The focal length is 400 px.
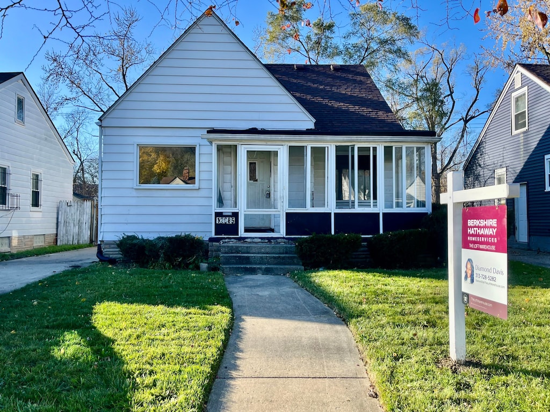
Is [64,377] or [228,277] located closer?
[64,377]

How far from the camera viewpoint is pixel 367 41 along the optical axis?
82.1 feet

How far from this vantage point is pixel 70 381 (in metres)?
3.20

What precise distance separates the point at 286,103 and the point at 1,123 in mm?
10460

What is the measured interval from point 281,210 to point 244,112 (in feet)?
10.6

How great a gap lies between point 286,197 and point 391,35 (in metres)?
18.9

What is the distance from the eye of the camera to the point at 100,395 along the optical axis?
2975 millimetres

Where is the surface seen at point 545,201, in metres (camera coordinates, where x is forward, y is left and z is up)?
(15.06, -10.12, 0.15)

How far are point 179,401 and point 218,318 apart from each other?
198 cm

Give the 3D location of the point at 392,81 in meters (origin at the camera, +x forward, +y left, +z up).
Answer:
(26.30, -7.66, 8.16)

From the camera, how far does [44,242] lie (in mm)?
17109

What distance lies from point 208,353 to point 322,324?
1.64 meters

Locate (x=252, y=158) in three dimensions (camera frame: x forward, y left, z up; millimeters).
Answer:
(11109, 630, 1311)

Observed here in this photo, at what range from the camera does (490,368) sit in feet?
11.6

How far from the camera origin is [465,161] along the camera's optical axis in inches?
828

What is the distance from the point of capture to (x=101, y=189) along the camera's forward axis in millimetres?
10984

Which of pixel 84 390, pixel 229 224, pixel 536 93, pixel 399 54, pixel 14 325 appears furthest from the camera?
pixel 399 54

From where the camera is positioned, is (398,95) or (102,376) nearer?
(102,376)

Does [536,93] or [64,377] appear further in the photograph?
[536,93]

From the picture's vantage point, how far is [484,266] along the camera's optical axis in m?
3.21

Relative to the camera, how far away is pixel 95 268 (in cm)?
935

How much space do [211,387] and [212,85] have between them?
9566mm

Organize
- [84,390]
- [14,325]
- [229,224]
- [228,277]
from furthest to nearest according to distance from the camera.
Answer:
1. [229,224]
2. [228,277]
3. [14,325]
4. [84,390]
